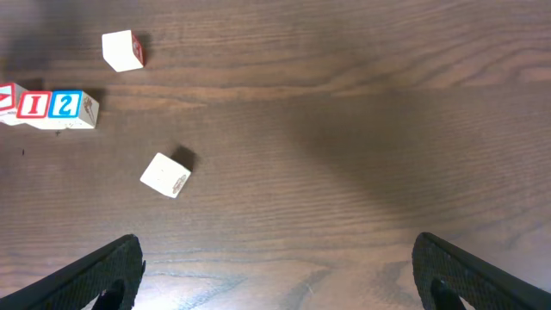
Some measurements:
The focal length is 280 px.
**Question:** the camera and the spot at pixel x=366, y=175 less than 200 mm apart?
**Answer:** No

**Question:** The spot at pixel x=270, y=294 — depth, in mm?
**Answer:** Around 261 mm

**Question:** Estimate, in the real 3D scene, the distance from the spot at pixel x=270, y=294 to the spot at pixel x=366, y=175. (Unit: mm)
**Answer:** Around 151 mm

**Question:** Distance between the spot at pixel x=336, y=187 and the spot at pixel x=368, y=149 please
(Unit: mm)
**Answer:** Around 55 mm

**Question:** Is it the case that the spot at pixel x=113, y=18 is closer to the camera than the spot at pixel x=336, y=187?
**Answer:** No

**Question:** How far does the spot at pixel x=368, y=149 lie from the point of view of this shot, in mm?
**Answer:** Around 299 mm

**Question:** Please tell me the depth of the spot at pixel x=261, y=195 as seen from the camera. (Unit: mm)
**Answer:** Around 284 mm

